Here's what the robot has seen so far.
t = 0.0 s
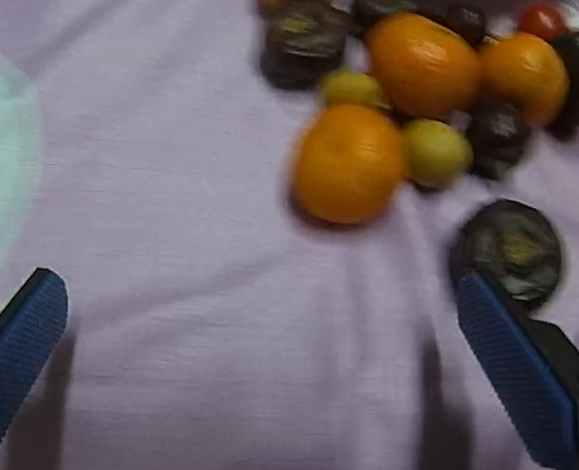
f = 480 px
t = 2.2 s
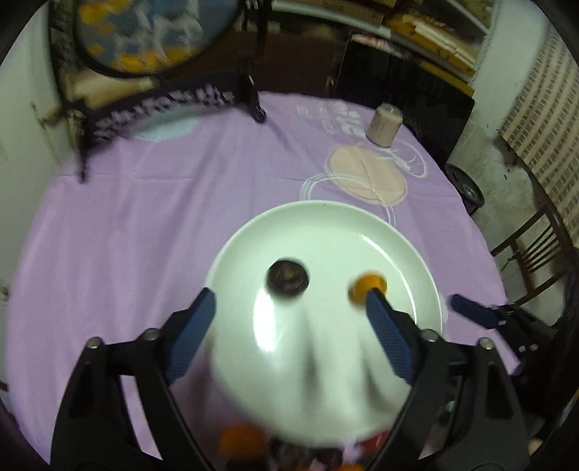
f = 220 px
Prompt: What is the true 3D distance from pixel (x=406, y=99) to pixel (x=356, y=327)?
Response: 202.3 centimeters

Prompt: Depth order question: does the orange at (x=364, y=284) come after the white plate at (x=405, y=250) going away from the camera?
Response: No

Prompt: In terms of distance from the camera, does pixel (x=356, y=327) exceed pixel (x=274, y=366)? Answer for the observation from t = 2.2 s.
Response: Yes

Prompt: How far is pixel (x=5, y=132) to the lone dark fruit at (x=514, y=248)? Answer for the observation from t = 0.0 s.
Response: 18.7 centimeters

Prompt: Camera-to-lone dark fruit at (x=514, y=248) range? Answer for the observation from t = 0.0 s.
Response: 13.9 centimeters

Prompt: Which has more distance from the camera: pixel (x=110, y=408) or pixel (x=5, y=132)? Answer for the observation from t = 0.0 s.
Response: Pixel (x=5, y=132)

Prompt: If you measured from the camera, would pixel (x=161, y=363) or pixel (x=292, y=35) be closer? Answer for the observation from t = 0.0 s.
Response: Pixel (x=161, y=363)

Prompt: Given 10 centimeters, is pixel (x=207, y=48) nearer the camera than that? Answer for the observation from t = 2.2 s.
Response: No

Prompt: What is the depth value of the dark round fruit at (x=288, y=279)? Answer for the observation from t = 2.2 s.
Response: 19.9 centimeters

